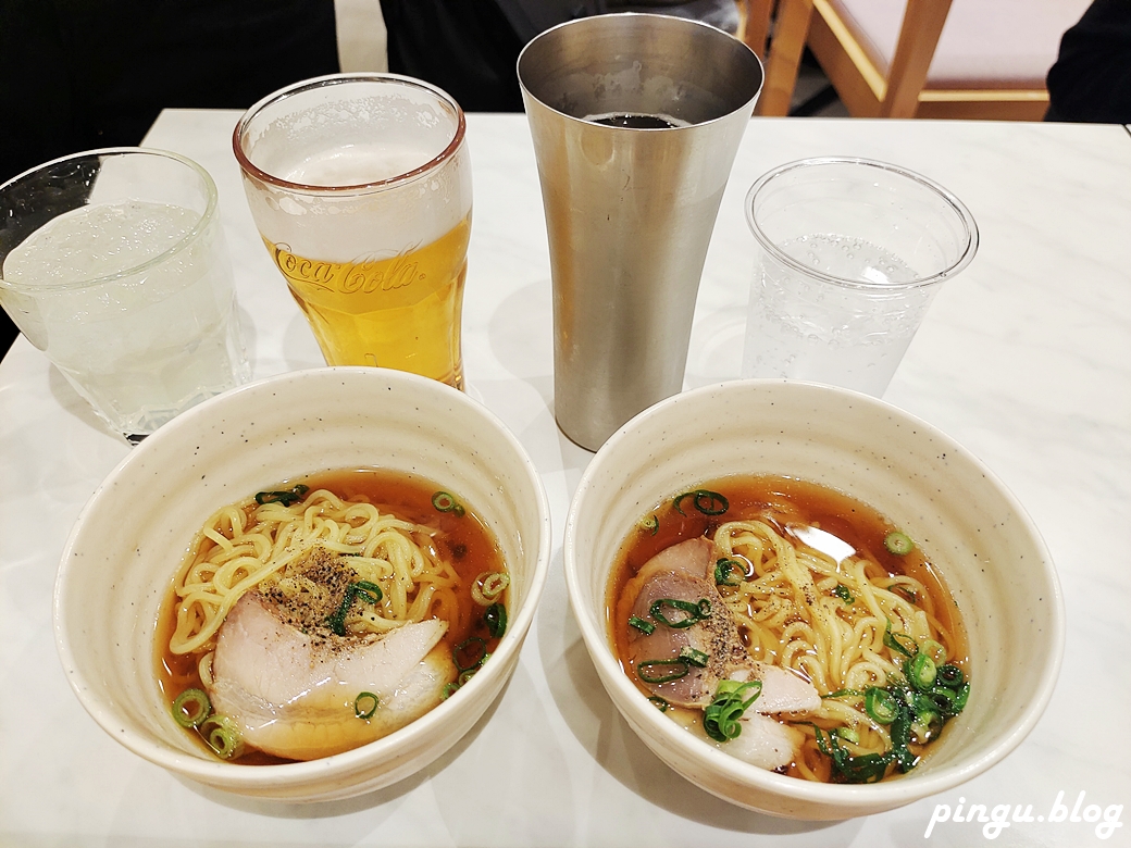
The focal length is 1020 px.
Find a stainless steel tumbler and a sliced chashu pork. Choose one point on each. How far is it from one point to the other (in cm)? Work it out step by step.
Stainless steel tumbler: at (630, 197), depth ≈ 28.8 cm
Sliced chashu pork: at (321, 682), depth ≈ 28.1 cm
Gap across the image ≈ 16.0 cm
Depth gap = 28.8 − 28.1 = 0.7 cm
Straight-line distance = √(gap across the image² + depth gap²) = √(16.0² + 0.7²) = 16.0 cm
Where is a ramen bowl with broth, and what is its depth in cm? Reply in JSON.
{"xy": [818, 584], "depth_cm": 30.4}
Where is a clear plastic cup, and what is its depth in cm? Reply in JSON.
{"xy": [846, 267], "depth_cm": 39.7}
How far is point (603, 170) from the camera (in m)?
0.282
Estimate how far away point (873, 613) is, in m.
0.294
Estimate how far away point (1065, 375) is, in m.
0.397
